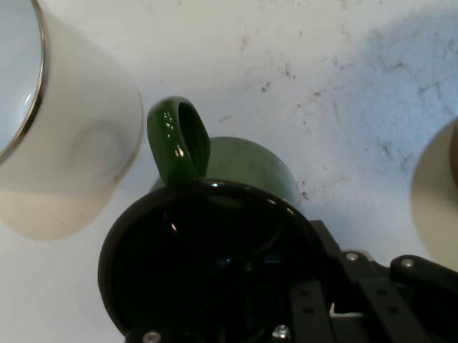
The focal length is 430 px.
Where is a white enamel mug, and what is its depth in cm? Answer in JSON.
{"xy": [71, 143], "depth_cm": 22.4}
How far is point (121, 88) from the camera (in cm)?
26.3
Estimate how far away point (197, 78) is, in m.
0.275
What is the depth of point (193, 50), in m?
0.278
